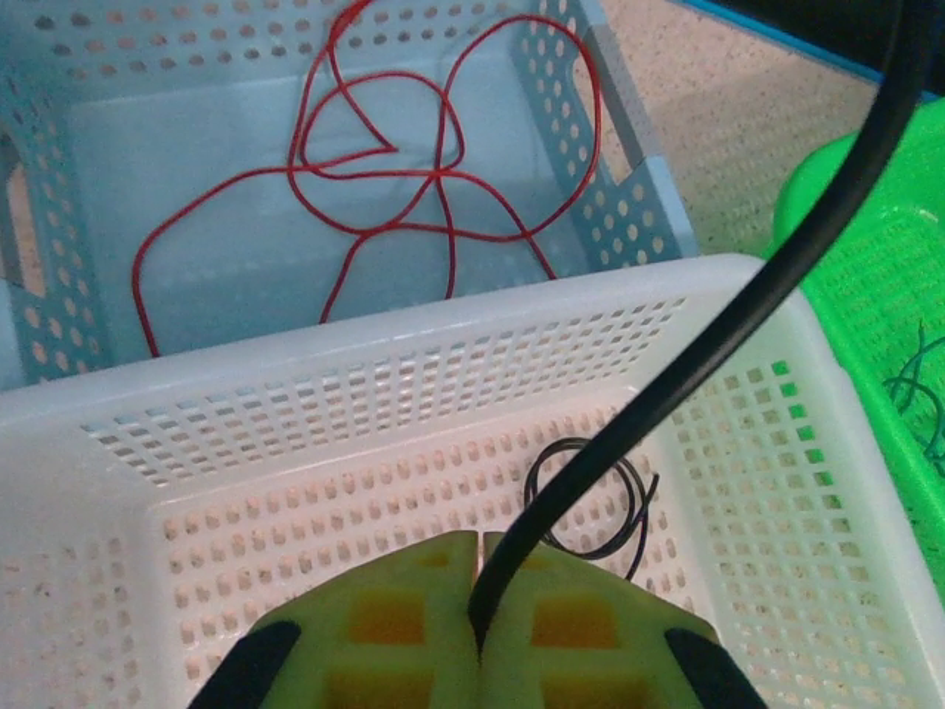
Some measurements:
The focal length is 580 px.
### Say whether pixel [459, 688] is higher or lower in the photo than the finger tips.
Lower.

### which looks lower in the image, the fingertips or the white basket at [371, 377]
The fingertips.

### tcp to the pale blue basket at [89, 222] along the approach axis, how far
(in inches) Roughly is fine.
~9 inches.

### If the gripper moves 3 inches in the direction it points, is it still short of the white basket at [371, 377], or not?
Yes.

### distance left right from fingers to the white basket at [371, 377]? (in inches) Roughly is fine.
2 inches left.

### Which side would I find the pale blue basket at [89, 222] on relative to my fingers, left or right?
Left.

